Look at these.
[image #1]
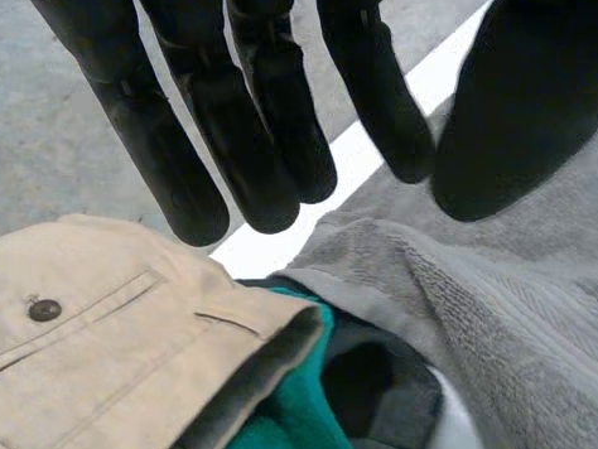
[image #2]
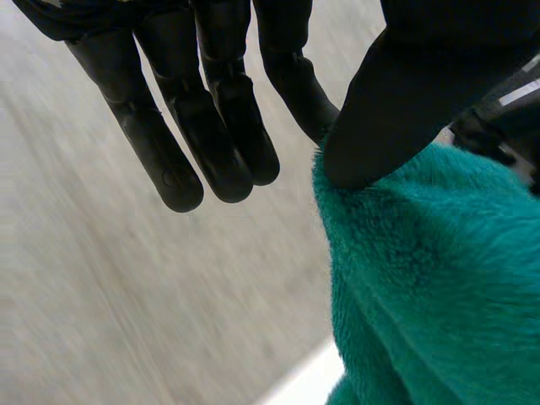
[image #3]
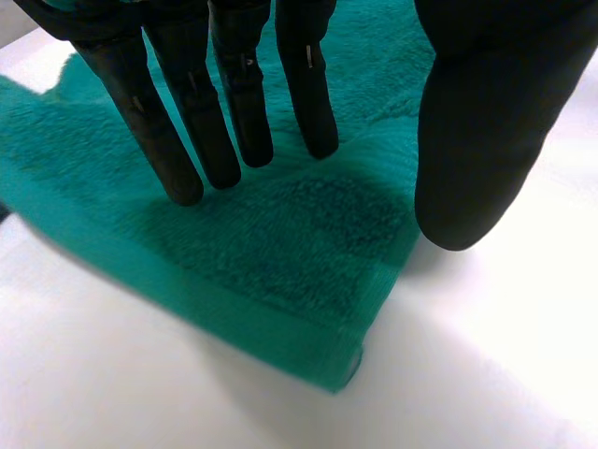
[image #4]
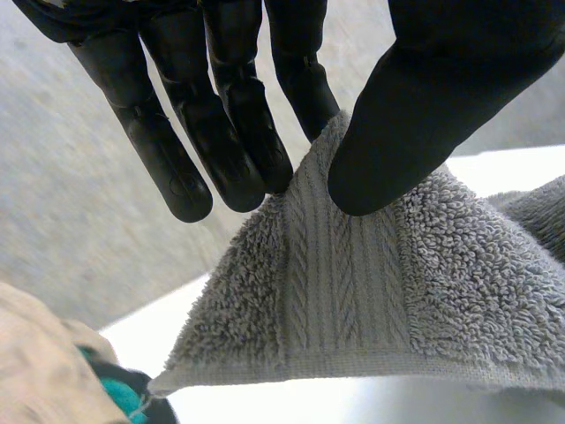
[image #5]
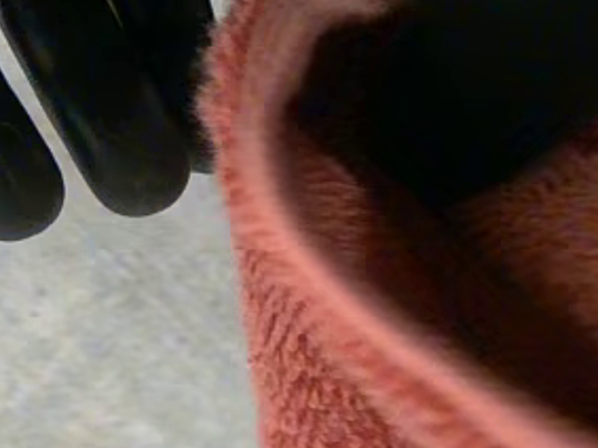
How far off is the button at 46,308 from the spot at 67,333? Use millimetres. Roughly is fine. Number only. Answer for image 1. 26
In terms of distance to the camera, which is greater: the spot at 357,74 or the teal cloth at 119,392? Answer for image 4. spot at 357,74
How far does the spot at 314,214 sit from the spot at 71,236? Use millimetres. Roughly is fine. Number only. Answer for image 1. 304
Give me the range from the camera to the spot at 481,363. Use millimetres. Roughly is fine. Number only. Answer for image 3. 126
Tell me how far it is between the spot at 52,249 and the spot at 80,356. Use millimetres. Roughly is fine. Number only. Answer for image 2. 188
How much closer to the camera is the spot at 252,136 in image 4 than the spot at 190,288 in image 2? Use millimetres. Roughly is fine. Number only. 522
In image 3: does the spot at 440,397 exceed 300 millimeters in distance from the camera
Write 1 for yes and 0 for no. 0
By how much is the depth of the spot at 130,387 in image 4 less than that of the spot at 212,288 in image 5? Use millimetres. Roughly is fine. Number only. 355
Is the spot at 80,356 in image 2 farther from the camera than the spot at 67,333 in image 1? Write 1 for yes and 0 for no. 1
